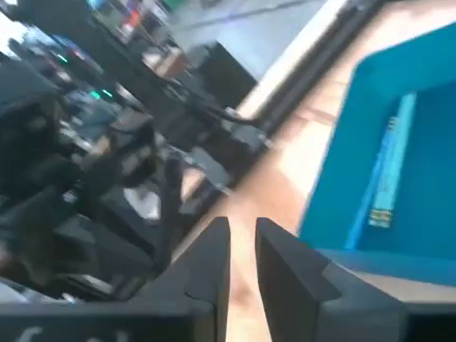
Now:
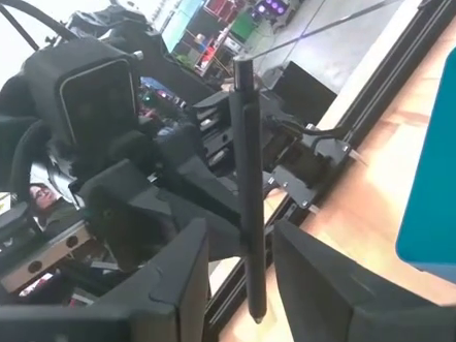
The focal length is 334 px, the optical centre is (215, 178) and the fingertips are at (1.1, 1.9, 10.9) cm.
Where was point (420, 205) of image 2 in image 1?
[323, 198]
